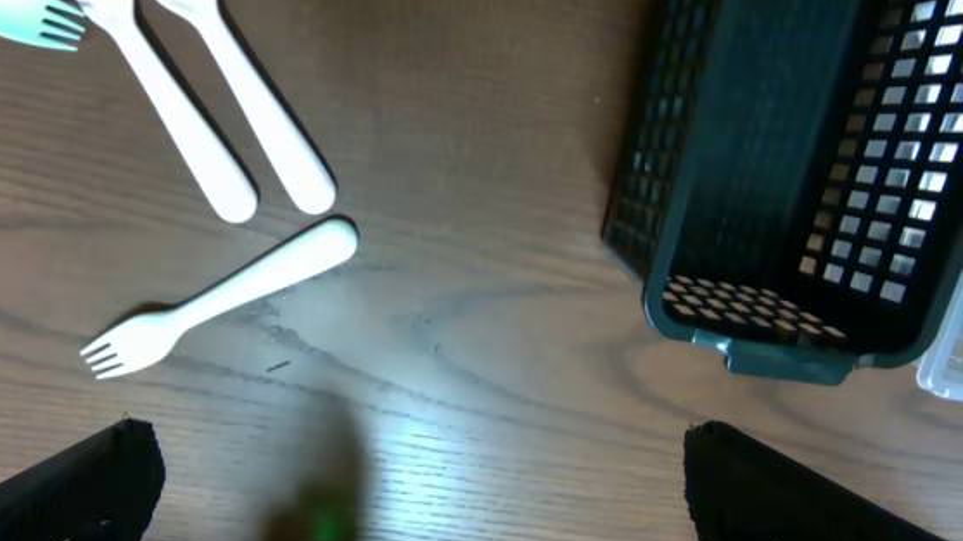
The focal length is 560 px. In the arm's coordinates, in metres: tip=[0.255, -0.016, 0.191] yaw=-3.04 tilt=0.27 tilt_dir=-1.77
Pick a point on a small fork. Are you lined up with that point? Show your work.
Small fork: pixel (211, 296)
Where the gripper would land: (380, 240)
Offset right in the image ≈ -0.087 m
Offset up in the image ≈ -0.029 m
Image right, in the arm's axes = (cos(yaw), sin(yaw)) = (cos(-3.04), sin(-3.04)) = (-0.995, -0.101)
Image up, in the arm's axes = (-sin(yaw), cos(yaw)) = (0.101, -0.995)
Move = offset right × image right + offset up × image up = -0.087 × (-0.995, -0.101) + (-0.029) × (0.101, -0.995) = (0.084, 0.038) m
New position = tip + move = (0.255, -0.016) + (0.084, 0.038) = (0.339, 0.022) m
Distance to move = √(0.084² + 0.038²) = 0.092 m
Lined up (within 0.02 m)? 0.092 ≥ 0.02, so no
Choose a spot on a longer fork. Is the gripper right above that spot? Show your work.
Longer fork: pixel (147, 78)
Where the gripper would land: (380, 240)
Offset right in the image ≈ -0.111 m
Offset up in the image ≈ 0.080 m
Image right, in the arm's axes = (cos(yaw), sin(yaw)) = (cos(-3.04), sin(-3.04)) = (-0.995, -0.101)
Image up, in the arm's axes = (-sin(yaw), cos(yaw)) = (0.101, -0.995)
Move = offset right × image right + offset up × image up = -0.111 × (-0.995, -0.101) + 0.080 × (0.101, -0.995) = (0.119, -0.068) m
New position = tip + move = (0.255, -0.016) + (0.119, -0.068) = (0.374, -0.084) m
Distance to move = √(0.119² + (-0.068)²) = 0.137 m
Lined up (within 0.02 m)? 0.137 ≥ 0.02, so no
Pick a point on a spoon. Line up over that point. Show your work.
Spoon: pixel (229, 71)
Where the gripper would land: (380, 240)
Offset right in the image ≈ -0.073 m
Offset up in the image ≈ 0.084 m
Image right, in the arm's axes = (cos(yaw), sin(yaw)) = (cos(-3.04), sin(-3.04)) = (-0.995, -0.101)
Image up, in the arm's axes = (-sin(yaw), cos(yaw)) = (0.101, -0.995)
Move = offset right × image right + offset up × image up = -0.073 × (-0.995, -0.101) + 0.084 × (0.101, -0.995) = (0.081, -0.076) m
New position = tip + move = (0.255, -0.016) + (0.081, -0.076) = (0.336, -0.092) m
Distance to move = √(0.081² + (-0.076)²) = 0.111 m
Lined up to begin with (within 0.02 m)? 0.111 ≥ 0.02, so no
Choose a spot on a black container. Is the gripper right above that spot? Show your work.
Black container: pixel (790, 149)
Where the gripper would land: (380, 240)
Offset right in the image ≈ 0.216 m
Offset up in the image ≈ 0.051 m
Image right, in the arm's axes = (cos(yaw), sin(yaw)) = (cos(-3.04), sin(-3.04)) = (-0.995, -0.101)
Image up, in the arm's axes = (-sin(yaw), cos(yaw)) = (0.101, -0.995)
Move = offset right × image right + offset up × image up = 0.216 × (-0.995, -0.101) + 0.051 × (0.101, -0.995) = (-0.210, -0.073) m
New position = tip + move = (0.255, -0.016) + (-0.210, -0.073) = (0.045, -0.089) m
Distance to move = √((-0.210)² + (-0.073)²) = 0.222 m
Lined up (within 0.02 m)? 0.222 ≥ 0.02, so no
